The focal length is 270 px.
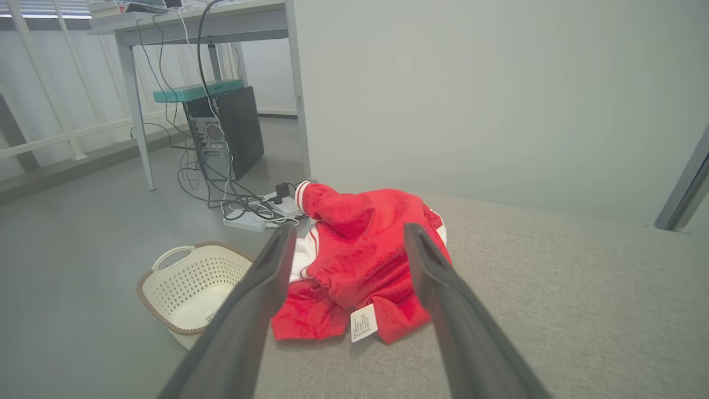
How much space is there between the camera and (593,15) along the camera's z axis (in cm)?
52.4

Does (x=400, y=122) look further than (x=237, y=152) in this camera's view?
No

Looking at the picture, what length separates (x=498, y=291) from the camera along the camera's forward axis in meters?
0.301

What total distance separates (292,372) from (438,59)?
682mm

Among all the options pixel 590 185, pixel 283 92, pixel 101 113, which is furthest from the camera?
pixel 283 92

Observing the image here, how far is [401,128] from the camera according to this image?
76.1 centimetres

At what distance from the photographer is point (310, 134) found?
0.858m

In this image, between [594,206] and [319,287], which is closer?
[319,287]

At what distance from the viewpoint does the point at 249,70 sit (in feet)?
8.521

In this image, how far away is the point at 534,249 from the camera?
36.2 centimetres

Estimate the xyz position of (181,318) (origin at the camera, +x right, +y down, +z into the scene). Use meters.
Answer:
(-0.417, 0.306, 0.657)

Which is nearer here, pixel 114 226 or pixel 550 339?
pixel 550 339

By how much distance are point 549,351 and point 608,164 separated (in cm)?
60.4

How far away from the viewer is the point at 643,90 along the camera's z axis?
54.3cm

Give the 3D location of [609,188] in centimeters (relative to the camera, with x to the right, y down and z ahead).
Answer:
(61.0, -0.9, 64.2)

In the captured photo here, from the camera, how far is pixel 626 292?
28.7 cm

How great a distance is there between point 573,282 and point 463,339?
1.101ft

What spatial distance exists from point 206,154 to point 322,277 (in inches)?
50.54

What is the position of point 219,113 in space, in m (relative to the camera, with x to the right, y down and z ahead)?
(-0.589, -0.344, 1.205)

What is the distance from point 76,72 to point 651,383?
2.413 m

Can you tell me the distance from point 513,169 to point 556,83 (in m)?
0.214

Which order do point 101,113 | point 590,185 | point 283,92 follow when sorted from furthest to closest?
point 283,92, point 101,113, point 590,185

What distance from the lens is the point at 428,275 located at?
0.268 feet
